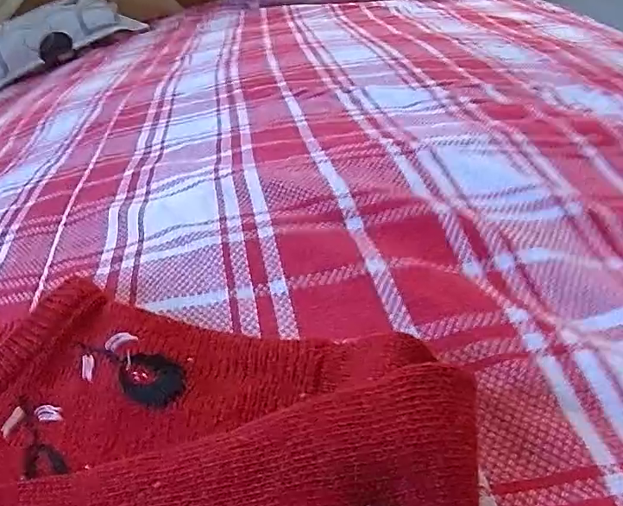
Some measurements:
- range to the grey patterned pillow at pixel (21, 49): 103.5 centimeters.
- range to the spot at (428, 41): 59.3 centimeters.
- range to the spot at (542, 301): 18.9 centimeters.
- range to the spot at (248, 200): 28.1 centimeters.
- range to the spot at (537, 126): 33.9 centimeters.
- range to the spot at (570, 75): 47.1 centimeters.
